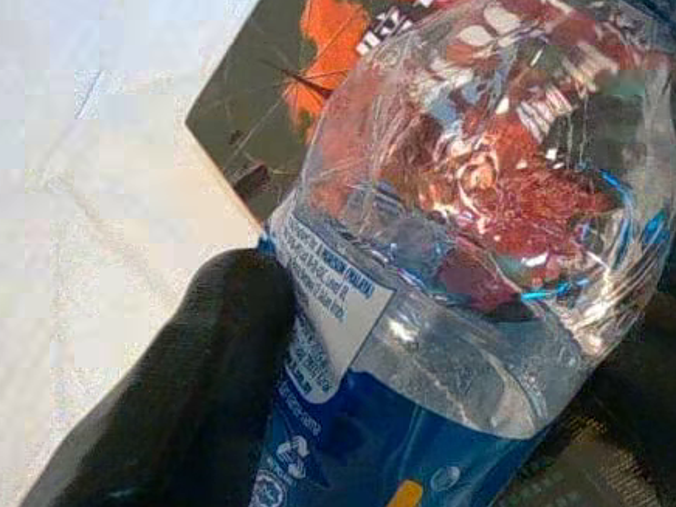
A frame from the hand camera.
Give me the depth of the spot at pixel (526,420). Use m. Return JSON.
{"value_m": 0.090}

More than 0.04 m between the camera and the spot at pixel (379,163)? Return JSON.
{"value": true}

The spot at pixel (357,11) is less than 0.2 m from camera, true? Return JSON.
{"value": true}

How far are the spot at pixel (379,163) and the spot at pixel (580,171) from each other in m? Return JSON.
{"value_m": 0.028}

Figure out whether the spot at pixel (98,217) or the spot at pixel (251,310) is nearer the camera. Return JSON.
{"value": "spot at pixel (251,310)"}

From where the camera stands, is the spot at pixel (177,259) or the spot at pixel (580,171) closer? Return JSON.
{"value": "spot at pixel (580,171)"}

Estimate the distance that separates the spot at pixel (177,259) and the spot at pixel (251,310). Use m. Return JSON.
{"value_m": 0.115}

